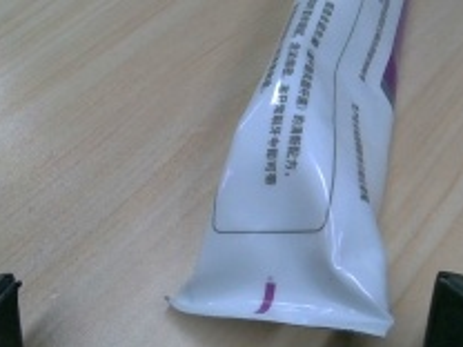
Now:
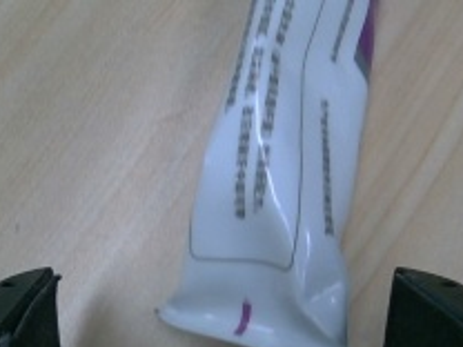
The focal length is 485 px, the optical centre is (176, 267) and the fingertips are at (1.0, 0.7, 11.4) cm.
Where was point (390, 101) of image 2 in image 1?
[413, 141]
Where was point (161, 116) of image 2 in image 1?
[191, 132]
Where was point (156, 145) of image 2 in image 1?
[184, 153]
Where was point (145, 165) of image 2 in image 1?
[170, 169]
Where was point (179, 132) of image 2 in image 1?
[207, 145]
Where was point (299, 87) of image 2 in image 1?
[332, 84]
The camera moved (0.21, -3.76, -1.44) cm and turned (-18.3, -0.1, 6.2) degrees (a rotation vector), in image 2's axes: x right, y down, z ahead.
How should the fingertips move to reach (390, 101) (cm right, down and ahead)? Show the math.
Match in image 1: (413, 141)
Lens distortion: small
With the camera's turn undone = (413, 141) rotated by (18.3, 0.1, -6.2) degrees = (426, -78)
Shift in y = -78 − 101 = -179 px
Pixels from centre = -78 − 267 = -345 px
Depth = (focal length × move down − pixels from centre × move ahead) ÷ shift = (485 × (-3.76) − (-345) × (-1.44)) ÷ (-179) = (-1823.6 − 496.8) ÷ (-179) = -2320.4 ÷ (-179) = 13.0 cm
Right of the camera = (x − centre x) × depth ÷ focal length = (390 − 176) × 13.0 ÷ 485 = 5.7 cm
Down from the camera = (y − centre y) × depth ÷ focal length = (101 − 267) × 13.0 ÷ 485 = -4.4 cm
Offset = (right, down, depth) − fingertips = (5.7, -4.4, 13.0) − (1.0, 0.7, 11.4) = (4.7, -5.1, 1.6) cm
Would the fingertips close on that exact spot? no
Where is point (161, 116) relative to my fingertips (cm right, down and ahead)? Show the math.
Match in image 1: (191, 132)
Lens distortion: small
With the camera's turn undone = (191, 132) rotated by (18.3, 0.1, -6.2) degrees = (168, -59)
Shift in y = -59 − 116 = -175 px
Pixels from centre = -59 − 267 = -326 px
Depth = (focal length × move down − pixels from centre × move ahead) ÷ shift = (485 × (-3.76) − (-326) × (-1.44)) ÷ (-175) = (-1823.6 − 469.44) ÷ (-175) = -2293.04 ÷ (-175) = 13.1 cm
Right of the camera = (x − centre x) × depth ÷ focal length = (161 − 176) × 13.1 ÷ 485 = -0.4 cm
Down from the camera = (y − centre y) × depth ÷ focal length = (116 − 267) × 13.1 ÷ 485 = -4.1 cm
Offset = (right, down, depth) − fingertips = (-0.4, -4.1, 13.1) − (1.0, 0.7, 11.4) = (-1.4, -4.8, 1.7) cm
Would the fingertips close on that exact spot? no
